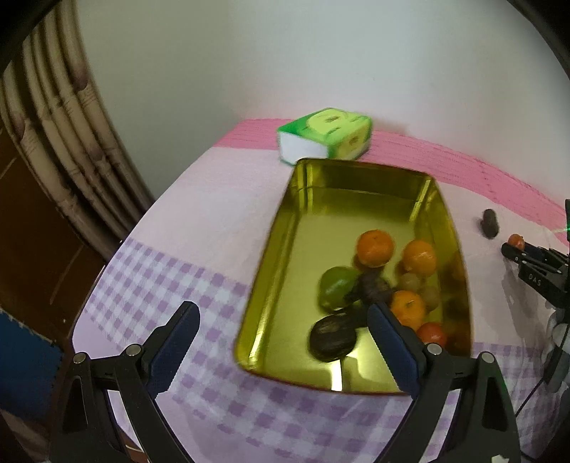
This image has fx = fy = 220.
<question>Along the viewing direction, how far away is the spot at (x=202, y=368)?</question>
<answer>165 mm</answer>
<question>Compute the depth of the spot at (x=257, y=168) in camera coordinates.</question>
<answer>341 mm</answer>
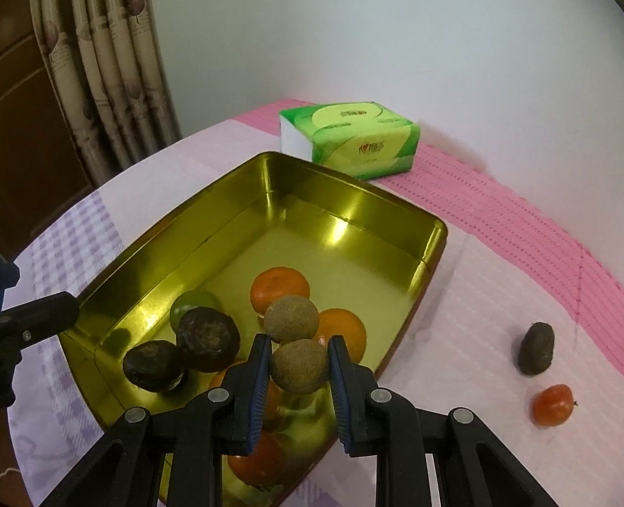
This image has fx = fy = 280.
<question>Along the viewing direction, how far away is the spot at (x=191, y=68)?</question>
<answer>660 mm</answer>
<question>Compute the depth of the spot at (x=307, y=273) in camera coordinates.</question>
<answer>214 mm</answer>
